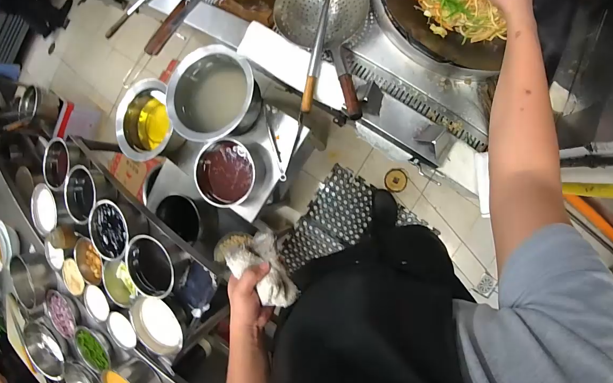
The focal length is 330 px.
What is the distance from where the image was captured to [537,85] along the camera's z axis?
1.103 feet

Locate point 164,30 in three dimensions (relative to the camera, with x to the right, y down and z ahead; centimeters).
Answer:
(-29.7, -32.1, 56.6)

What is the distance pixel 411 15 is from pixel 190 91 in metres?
0.67

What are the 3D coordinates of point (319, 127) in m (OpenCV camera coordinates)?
(0.056, -0.293, 1.479)

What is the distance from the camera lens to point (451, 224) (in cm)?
137.1

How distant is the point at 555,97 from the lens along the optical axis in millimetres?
604

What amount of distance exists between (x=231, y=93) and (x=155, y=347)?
77.0 centimetres

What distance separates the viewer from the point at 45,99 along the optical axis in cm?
129.9

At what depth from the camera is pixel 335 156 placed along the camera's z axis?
1494 mm

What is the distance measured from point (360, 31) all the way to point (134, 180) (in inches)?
59.41

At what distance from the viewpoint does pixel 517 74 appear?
348mm

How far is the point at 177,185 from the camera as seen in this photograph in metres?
1.33

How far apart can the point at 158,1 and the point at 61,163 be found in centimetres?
59.7

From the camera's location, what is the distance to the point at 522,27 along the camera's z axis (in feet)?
1.10

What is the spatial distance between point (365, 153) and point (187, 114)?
803mm

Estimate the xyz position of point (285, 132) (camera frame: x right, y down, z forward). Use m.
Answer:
(-0.068, -0.182, 1.014)

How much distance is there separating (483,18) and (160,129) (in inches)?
39.78

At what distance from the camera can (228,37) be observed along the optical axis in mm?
754
